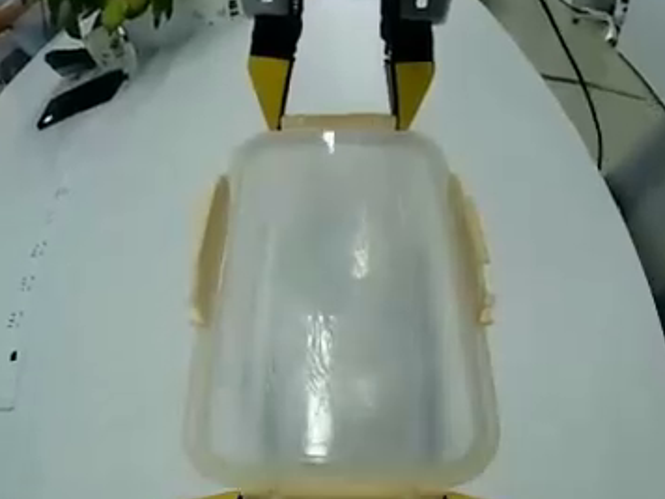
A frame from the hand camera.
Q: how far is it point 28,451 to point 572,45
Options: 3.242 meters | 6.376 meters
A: 3.242 meters
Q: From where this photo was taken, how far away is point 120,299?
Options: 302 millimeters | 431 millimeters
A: 302 millimeters
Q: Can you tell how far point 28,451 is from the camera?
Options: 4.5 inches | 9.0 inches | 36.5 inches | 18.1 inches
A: 9.0 inches
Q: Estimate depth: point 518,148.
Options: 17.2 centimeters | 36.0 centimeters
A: 36.0 centimeters
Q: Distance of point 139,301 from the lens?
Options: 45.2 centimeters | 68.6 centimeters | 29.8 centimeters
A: 29.8 centimeters
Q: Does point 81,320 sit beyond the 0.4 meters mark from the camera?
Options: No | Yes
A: No
